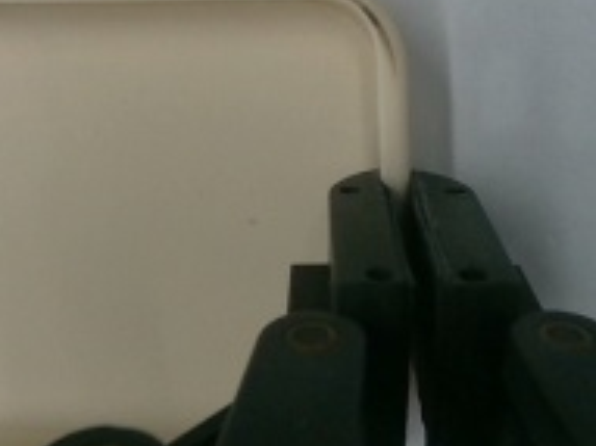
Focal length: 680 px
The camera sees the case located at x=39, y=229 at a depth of 5.0 inches.
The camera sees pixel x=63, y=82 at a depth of 4.6 inches.
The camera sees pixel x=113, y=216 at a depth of 4.8 inches.
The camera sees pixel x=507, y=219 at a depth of 4.4 inches.
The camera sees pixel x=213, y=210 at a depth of 4.5 inches.
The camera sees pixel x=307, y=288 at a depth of 3.6 inches.
